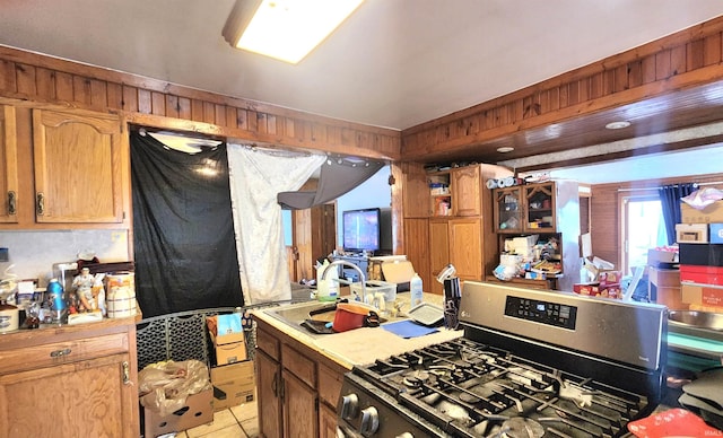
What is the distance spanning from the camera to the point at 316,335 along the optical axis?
5.46 ft

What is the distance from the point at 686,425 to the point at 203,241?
2781 millimetres

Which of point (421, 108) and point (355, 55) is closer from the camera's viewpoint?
point (355, 55)

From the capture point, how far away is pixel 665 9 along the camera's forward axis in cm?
166

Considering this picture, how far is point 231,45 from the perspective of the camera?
73.5 inches

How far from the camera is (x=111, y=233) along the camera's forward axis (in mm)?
2342

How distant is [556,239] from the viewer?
354cm

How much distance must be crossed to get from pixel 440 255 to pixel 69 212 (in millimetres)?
3085

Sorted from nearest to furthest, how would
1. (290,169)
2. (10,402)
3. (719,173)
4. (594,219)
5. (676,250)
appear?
(10,402)
(290,169)
(676,250)
(719,173)
(594,219)

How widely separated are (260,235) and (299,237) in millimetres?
2717

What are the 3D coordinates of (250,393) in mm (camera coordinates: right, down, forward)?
(-884, 1387, 2807)

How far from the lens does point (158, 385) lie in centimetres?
236

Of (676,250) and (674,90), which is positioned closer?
(674,90)

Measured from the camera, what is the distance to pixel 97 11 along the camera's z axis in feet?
5.26

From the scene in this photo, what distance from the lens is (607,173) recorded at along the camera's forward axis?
5.49 m

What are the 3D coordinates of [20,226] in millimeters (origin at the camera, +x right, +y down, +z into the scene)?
(-1775, 38, 1841)

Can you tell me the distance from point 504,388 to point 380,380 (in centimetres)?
36

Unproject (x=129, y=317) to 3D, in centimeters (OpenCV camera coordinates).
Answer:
(-131, 56, 200)

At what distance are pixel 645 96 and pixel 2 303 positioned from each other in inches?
144

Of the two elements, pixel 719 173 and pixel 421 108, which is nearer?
pixel 421 108

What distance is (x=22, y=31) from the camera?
174cm

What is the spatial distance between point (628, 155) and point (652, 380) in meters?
2.86

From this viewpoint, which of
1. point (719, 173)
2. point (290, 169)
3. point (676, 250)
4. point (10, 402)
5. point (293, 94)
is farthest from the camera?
point (719, 173)
